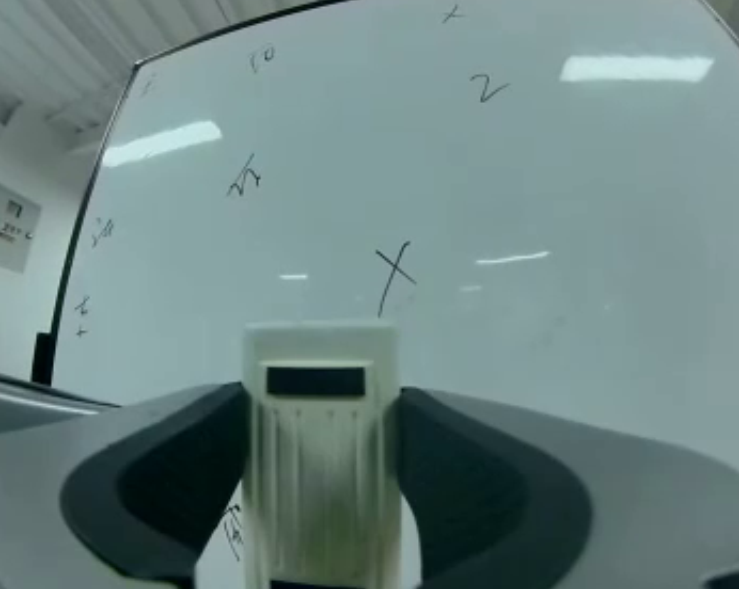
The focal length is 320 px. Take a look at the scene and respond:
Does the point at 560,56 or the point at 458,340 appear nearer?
the point at 458,340

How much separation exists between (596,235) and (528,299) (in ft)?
0.327

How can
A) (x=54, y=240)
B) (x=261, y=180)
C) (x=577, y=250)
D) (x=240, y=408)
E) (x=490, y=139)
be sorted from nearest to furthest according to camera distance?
(x=240, y=408)
(x=577, y=250)
(x=490, y=139)
(x=261, y=180)
(x=54, y=240)

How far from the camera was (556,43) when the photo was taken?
332 millimetres

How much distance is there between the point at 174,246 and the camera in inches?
13.80

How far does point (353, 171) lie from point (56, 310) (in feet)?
1.597

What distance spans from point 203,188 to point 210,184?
1.0cm

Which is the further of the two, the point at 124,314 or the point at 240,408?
the point at 124,314

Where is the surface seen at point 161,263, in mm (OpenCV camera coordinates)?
(-256, -31, 349)

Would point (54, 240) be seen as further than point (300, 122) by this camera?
Yes

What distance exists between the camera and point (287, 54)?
39.0 cm

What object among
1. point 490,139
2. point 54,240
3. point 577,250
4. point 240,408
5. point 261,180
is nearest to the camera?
point 240,408

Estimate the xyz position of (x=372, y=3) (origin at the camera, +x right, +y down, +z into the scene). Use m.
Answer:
(0.018, -0.465, 0.393)

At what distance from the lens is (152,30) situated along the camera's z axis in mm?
1221

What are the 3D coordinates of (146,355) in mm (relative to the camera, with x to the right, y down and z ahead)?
(-256, 81, 330)

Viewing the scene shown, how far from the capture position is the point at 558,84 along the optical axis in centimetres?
32.2

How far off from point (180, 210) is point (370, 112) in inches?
10.75

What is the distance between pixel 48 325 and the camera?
6.499ft

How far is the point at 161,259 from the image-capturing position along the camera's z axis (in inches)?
13.80

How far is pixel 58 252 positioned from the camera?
2038mm

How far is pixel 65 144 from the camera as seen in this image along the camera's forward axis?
190.9 cm

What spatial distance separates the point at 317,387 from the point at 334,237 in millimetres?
242

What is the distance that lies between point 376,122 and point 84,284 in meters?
0.464
